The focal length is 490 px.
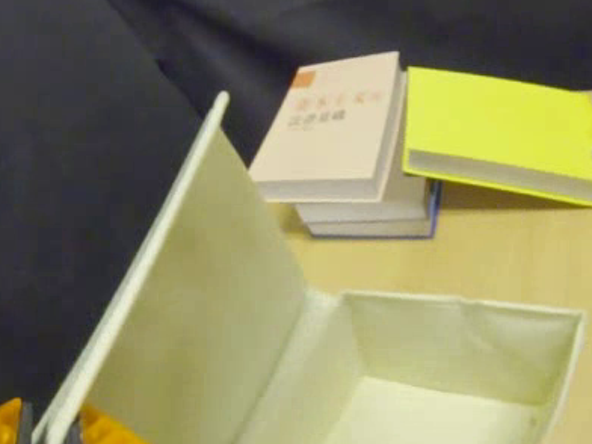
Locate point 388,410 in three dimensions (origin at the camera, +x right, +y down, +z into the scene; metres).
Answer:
(0.104, 0.185, 0.408)

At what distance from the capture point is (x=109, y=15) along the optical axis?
0.784 metres

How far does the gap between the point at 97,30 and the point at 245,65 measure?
0.293 metres

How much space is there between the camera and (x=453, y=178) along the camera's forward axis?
0.523 meters

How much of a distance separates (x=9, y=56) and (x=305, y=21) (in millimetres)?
518

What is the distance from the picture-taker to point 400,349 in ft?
1.259

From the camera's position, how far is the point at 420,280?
552mm

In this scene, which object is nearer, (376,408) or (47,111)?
(376,408)

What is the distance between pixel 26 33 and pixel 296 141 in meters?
0.509

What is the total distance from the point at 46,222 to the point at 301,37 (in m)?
0.592

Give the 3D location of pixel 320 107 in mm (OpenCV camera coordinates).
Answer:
(42, -167, 639)

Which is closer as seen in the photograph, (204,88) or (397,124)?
(397,124)

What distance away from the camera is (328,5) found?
754mm

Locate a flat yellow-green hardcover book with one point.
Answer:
(506, 133)

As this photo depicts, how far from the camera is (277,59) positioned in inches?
34.41

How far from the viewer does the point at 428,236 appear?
58.7 cm

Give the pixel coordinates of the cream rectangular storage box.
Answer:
[467,360]

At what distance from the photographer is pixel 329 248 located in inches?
24.68

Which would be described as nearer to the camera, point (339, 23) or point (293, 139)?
point (293, 139)
